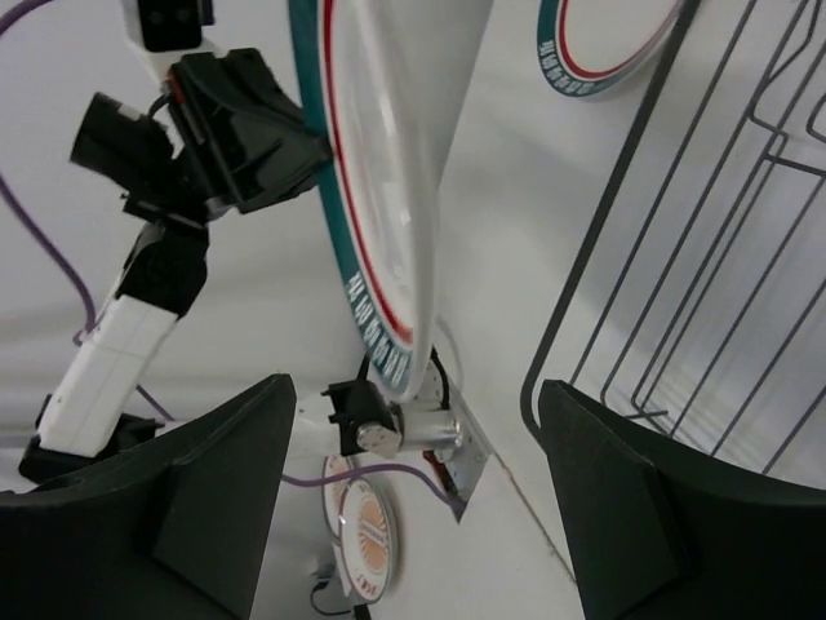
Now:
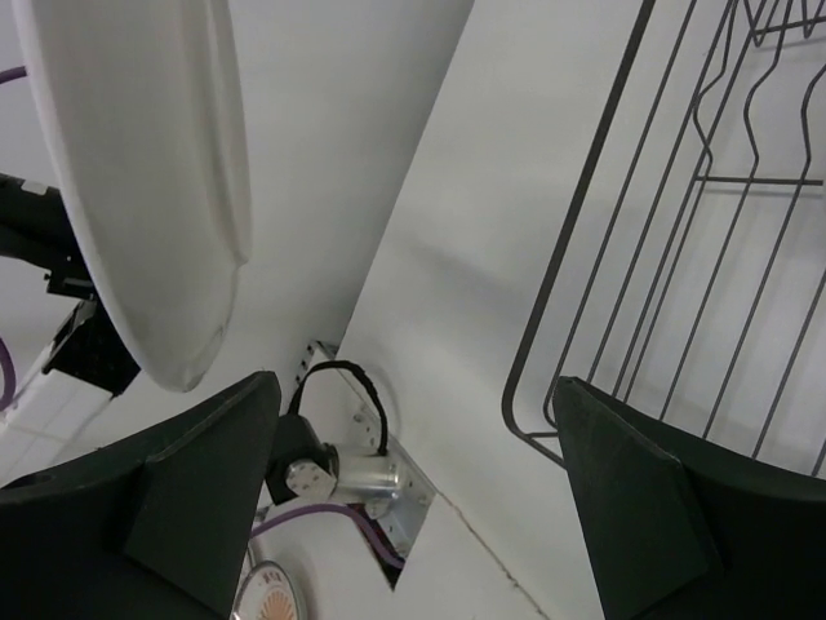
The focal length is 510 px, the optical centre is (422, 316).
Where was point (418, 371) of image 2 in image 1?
[475, 330]
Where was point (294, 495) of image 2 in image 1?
[365, 450]
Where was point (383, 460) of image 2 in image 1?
[446, 413]
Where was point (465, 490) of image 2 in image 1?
[515, 455]
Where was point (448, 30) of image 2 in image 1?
out of view
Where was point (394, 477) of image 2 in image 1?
[456, 426]
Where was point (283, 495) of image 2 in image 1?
[355, 449]
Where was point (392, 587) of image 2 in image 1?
[458, 521]
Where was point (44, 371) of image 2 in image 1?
moved
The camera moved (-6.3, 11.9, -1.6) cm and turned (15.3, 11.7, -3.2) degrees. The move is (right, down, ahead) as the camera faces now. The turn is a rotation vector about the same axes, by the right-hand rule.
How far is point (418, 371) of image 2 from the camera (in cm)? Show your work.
Same point in image 1: (475, 330)
Lens distortion: small
With the camera's turn undone = (475, 330) rotated by (-15.3, -11.7, 3.2) degrees = (365, 471)
Disparity in y = 471 - 371 = 100 px
Pixels from centre = 471 - 316 = 155 px
Depth = (focal length × move down - pixels from centre × move ahead) / disparity = (510 × 11.9 - 155 × (-1.6)) / 100 = (6069 - (-248)) / 100 = 6317 / 100 = 63.2 cm
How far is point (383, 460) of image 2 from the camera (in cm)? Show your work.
Same point in image 1: (446, 413)
Lens distortion: small
With the camera's turn undone = (446, 413) rotated by (-15.3, -11.7, 3.2) degrees = (328, 567)
Disparity in y = 567 - 460 = 107 px
Pixels from centre = 567 - 316 = 251 px
Depth = (focal length × move down - pixels from centre × move ahead) / disparity = (510 × 11.9 - 251 × (-1.6)) / 107 = (6069 - (-401.6)) / 107 = 6470.6 / 107 = 60.5 cm
